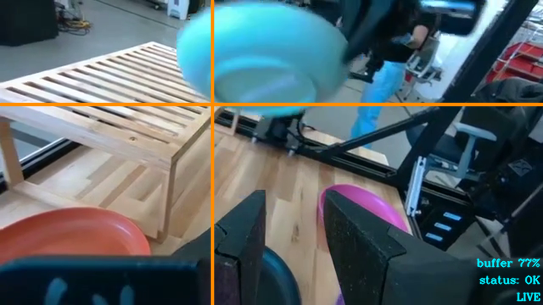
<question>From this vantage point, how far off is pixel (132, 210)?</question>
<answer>It's about 46.0 centimeters away.</answer>
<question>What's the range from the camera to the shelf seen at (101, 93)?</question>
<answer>I'd say 40.7 centimeters.</answer>
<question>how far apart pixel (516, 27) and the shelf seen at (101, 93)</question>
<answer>Roughly 77.6 centimeters in a straight line.</answer>
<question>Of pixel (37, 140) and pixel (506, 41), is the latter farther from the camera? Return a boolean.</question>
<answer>false</answer>
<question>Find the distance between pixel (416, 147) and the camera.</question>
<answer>Somewhere near 71.0 centimeters.</answer>
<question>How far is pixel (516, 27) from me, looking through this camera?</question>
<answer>Looks like 54.7 centimeters.</answer>
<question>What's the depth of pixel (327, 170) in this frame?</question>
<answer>Looks like 74.7 centimeters.</answer>
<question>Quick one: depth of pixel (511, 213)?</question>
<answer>Roughly 248.9 centimeters from the viewpoint.</answer>
